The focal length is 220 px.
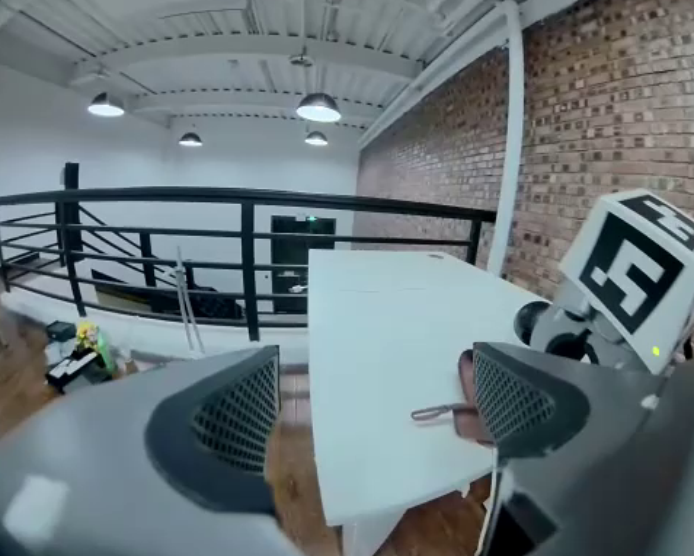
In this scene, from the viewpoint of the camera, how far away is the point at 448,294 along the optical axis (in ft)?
1.68

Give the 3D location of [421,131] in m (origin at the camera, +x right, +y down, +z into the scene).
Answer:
(0.907, -1.835, 2.274)

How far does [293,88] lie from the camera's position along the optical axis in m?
3.27

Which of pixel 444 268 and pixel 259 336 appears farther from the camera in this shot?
pixel 259 336

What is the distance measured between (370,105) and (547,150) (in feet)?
14.02

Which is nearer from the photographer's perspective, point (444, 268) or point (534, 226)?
point (444, 268)

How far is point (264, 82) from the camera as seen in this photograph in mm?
2997

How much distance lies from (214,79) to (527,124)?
482.3 centimetres

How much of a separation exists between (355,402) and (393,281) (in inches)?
15.38

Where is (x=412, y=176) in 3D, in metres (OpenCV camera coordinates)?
(0.852, -1.332, 2.605)

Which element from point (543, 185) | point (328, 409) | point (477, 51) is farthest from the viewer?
point (477, 51)

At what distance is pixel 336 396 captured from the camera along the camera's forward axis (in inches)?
9.67

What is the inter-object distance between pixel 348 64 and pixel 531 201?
2.68m

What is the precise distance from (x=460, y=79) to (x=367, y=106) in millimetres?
3047

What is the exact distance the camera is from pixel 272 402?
0.09 m

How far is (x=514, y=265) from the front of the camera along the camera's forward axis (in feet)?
3.90

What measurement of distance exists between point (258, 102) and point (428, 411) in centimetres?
518.1

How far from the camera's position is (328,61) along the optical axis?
76.55 inches

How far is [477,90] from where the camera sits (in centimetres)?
123.5

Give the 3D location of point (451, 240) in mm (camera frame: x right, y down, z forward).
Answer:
(688, -233, 1325)

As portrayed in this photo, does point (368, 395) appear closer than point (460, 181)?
Yes

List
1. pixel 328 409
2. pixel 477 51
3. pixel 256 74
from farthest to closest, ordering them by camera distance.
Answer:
pixel 256 74 > pixel 477 51 > pixel 328 409

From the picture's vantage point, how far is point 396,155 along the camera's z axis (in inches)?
121.95
